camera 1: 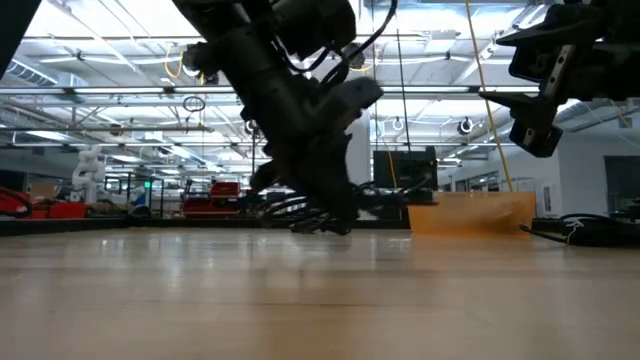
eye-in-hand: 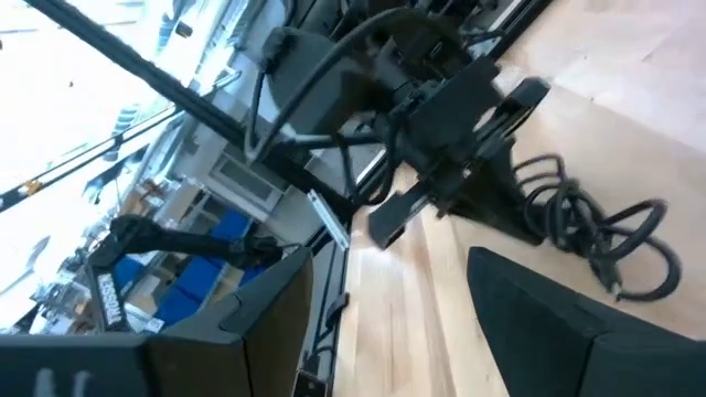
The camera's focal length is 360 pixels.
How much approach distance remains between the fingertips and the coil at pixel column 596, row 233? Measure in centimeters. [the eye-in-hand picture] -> 11.6 centimetres
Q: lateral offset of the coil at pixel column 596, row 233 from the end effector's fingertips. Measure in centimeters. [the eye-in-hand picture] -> Right: 14.9 centimetres
